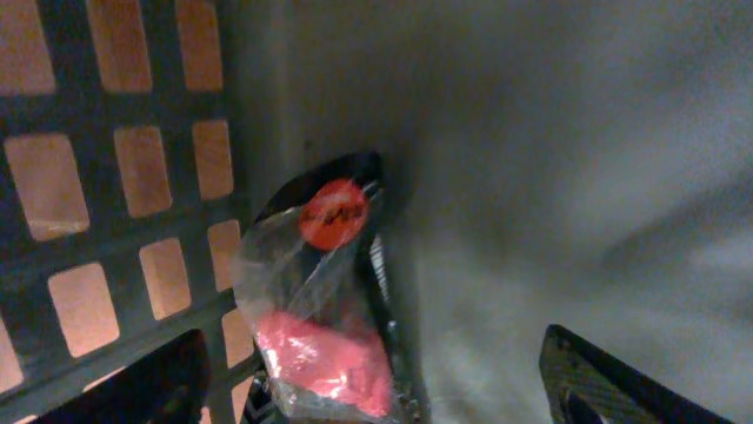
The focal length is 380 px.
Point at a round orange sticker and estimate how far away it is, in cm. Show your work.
Location: (333, 217)
Endpoints: (308, 241), (360, 189)
Size in pixels = √((360 − 308)² + (241 − 189)²) = 74 px
True size ≈ 2.1 cm
Depth = focal length × true size ÷ size in pixels = 380 × 2.1 ÷ 74 = 10.8 cm
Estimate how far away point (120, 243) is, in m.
0.112
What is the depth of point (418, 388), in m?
0.145
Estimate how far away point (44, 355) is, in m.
0.101
